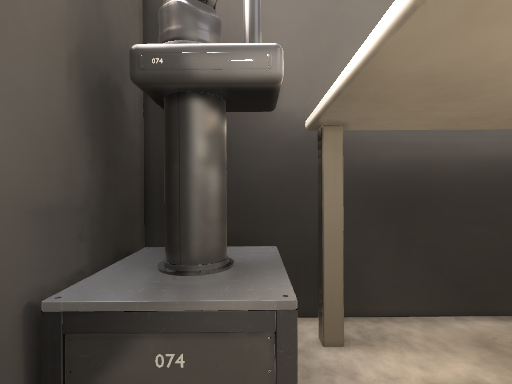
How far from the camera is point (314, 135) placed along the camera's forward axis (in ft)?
3.666

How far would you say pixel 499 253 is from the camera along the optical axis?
1123mm

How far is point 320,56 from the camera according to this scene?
1.116 m

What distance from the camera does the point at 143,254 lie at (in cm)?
90.0

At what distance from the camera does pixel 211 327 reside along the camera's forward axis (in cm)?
51.9

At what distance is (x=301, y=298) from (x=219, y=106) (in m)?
0.785

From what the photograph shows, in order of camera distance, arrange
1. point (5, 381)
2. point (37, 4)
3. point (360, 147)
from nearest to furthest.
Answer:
point (5, 381) → point (37, 4) → point (360, 147)

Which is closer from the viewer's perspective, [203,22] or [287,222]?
[203,22]

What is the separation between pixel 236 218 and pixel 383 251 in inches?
22.83

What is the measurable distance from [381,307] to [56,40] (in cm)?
129.4

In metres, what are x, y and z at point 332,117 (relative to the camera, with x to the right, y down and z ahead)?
(0.216, -0.210, 0.822)

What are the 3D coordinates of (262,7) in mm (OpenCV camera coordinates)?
(25, -706, 1114)

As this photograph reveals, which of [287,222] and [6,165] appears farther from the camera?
[287,222]

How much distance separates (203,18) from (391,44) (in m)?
0.436

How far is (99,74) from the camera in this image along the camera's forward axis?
0.800m

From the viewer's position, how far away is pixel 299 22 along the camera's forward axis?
1115mm

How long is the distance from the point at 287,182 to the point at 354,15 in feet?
2.260

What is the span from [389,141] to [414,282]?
1.810 feet

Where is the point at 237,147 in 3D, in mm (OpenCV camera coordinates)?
(-71, -171, 1117)

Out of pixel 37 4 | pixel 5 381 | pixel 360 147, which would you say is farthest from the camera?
pixel 360 147

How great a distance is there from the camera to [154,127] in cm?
111.5

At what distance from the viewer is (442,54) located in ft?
1.448

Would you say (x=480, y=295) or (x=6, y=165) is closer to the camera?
(x=6, y=165)
